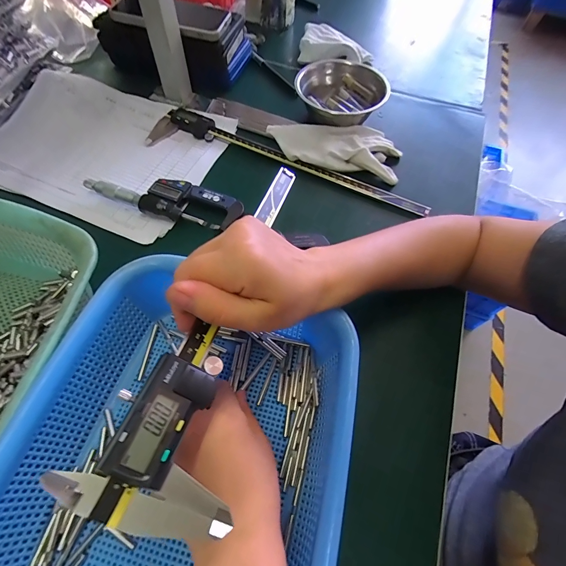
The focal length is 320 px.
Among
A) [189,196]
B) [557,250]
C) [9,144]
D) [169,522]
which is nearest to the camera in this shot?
[169,522]

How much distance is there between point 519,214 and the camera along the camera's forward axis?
0.956m

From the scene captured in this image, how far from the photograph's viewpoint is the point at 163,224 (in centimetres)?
37.5

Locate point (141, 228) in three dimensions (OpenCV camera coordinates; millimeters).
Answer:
(-163, -63, 372)

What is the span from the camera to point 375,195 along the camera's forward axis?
0.405m

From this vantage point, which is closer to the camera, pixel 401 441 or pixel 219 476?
pixel 219 476

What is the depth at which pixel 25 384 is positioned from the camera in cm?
21.9

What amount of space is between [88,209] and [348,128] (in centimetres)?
34.7

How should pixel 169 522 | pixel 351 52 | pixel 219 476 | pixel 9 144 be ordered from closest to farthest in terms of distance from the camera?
pixel 169 522 → pixel 219 476 → pixel 9 144 → pixel 351 52

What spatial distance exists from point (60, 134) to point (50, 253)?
0.672 feet

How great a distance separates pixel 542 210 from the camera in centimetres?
86.7

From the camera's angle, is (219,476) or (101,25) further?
(101,25)

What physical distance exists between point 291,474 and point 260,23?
2.347 feet

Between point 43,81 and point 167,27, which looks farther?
point 43,81

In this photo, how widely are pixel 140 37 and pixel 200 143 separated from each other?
151mm

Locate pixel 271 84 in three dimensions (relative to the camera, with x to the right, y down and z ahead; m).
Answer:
(-0.018, -0.321, 0.521)

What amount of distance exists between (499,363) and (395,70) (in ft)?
2.935

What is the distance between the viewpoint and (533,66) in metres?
1.676

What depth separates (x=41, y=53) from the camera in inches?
17.82

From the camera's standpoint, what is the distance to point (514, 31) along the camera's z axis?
6.193 ft

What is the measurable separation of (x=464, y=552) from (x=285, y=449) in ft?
0.613

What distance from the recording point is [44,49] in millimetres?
456

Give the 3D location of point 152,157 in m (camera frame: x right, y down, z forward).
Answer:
(-0.173, -0.166, 0.426)
